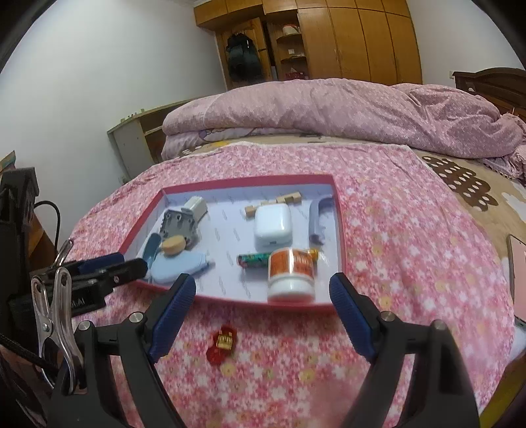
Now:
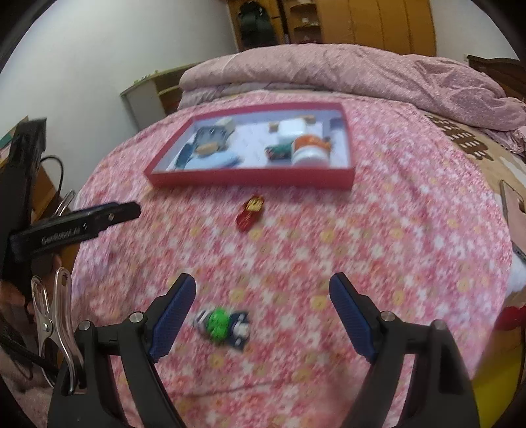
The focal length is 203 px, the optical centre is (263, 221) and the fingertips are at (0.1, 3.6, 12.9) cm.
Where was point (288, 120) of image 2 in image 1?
[267, 207]
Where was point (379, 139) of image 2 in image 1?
[378, 225]
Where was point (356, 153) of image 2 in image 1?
[350, 251]
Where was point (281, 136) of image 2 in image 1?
[258, 233]
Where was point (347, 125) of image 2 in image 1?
[339, 204]
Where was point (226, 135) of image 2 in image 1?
[196, 224]
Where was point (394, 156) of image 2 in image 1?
[395, 254]
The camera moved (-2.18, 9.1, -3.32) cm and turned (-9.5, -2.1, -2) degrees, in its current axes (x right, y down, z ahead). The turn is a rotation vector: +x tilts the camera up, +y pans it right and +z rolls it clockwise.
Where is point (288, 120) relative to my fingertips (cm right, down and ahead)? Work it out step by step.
Same point in image 1: (267, 207)
Lens distortion: too large to triangulate
Depth by eye ≈ 27.0 cm
Right of the camera ≈ 3.8 cm
Down from the camera ≈ -14.8 cm
From the fingertips = (right, down, depth) - fingertips = (3.8, -14.8, 27.0) - (0.1, 3.6, 12.9) = (3.7, -18.4, 14.1) cm
Between the fingers? no
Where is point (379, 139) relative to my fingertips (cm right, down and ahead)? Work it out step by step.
Same point in image 1: (378, 225)
Lens distortion: too large to triangulate
Depth by eye ≈ 23.6 cm
Right of the camera ≈ 16.5 cm
Down from the camera ≈ -11.6 cm
From the fingertips = (right, down, depth) - fingertips = (16.5, -11.6, 23.6) - (0.1, 3.6, 12.9) = (16.4, -15.2, 10.7) cm
Between the fingers? no
